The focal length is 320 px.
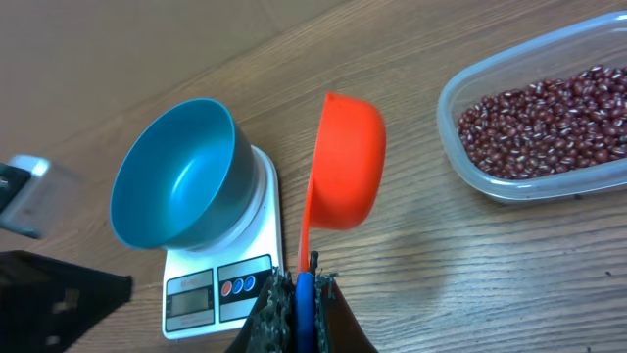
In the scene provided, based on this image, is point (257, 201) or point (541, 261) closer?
point (541, 261)

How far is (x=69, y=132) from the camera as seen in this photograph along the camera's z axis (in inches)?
27.21

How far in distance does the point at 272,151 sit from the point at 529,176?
0.28m

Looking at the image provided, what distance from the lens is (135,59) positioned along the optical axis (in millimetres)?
551

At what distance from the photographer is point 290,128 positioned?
0.42m

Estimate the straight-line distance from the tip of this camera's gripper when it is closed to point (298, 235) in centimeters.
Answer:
24.8

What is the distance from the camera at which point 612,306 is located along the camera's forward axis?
0.21 m

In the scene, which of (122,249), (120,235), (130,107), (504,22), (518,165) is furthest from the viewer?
(130,107)

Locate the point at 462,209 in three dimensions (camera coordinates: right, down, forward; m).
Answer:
(0.134, 0.030, 0.280)

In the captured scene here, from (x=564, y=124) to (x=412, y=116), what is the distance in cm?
13.8

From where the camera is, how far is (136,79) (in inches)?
23.10

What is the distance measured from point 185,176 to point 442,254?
0.31m

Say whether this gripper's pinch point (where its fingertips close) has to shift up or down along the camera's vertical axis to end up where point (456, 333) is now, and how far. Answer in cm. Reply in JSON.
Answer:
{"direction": "down", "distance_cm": 8.7}

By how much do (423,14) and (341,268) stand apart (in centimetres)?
33.3

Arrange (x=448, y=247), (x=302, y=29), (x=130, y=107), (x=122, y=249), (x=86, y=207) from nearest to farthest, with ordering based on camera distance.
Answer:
(x=448, y=247)
(x=122, y=249)
(x=302, y=29)
(x=86, y=207)
(x=130, y=107)

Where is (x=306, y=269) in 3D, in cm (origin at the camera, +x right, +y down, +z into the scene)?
(-0.1, 2.8, 9.4)

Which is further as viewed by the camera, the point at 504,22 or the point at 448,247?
the point at 504,22

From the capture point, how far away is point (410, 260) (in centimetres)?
28.0

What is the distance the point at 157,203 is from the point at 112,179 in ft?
0.77

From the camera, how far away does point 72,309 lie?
19.3cm

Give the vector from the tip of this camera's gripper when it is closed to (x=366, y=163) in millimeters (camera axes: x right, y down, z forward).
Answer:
(22, -39, 29)

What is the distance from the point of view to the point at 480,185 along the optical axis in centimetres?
21.7

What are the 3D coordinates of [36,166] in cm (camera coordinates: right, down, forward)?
(-15.5, -0.5, 17.8)

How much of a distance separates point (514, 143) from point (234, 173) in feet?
0.76

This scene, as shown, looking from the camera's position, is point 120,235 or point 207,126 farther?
point 207,126

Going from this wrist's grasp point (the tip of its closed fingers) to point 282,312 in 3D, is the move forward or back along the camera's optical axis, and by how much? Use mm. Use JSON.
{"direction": "back", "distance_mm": 26}

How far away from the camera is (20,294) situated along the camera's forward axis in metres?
0.16
